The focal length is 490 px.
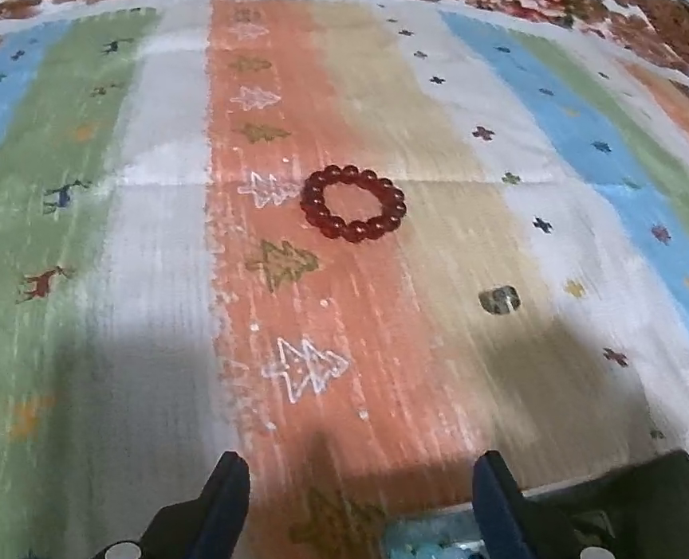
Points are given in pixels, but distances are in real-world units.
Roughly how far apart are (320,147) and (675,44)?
1008 millimetres

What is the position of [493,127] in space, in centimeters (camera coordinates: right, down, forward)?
(13.7, -14.5, 43.0)

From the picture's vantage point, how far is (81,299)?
243 millimetres

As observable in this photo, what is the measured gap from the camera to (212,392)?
8.64 inches

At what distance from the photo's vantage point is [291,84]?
42.7 cm

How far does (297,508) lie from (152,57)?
17.55 inches

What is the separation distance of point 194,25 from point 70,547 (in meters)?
0.528

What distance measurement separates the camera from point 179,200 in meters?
0.304

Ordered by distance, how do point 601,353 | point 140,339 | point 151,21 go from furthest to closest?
point 151,21 > point 601,353 > point 140,339

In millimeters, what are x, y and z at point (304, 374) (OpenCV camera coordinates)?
(-20, 46, 235)

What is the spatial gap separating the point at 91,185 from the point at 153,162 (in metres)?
0.048

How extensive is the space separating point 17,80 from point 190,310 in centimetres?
38.4

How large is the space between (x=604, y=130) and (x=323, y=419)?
0.467m

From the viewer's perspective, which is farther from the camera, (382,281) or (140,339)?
(382,281)

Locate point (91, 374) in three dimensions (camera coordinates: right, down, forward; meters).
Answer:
(-0.125, 0.043, 0.215)

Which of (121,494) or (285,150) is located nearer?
(121,494)

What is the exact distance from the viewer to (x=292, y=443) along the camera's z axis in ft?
0.686

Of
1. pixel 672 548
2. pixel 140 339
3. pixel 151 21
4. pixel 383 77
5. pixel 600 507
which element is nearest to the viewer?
pixel 672 548

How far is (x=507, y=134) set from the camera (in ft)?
1.402

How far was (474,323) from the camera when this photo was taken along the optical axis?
27.3 centimetres

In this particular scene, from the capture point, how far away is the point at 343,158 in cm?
35.9

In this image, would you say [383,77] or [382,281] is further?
[383,77]

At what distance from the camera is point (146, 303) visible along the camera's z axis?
0.813ft
